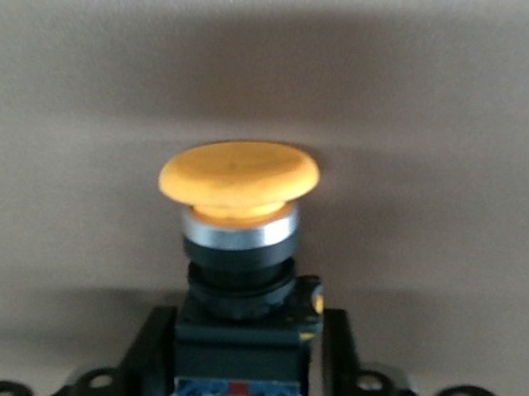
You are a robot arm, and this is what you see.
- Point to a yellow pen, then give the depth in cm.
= no yellow pen visible
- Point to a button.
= (239,176)
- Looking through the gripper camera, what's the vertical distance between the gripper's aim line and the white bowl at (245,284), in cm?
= white bowl not visible
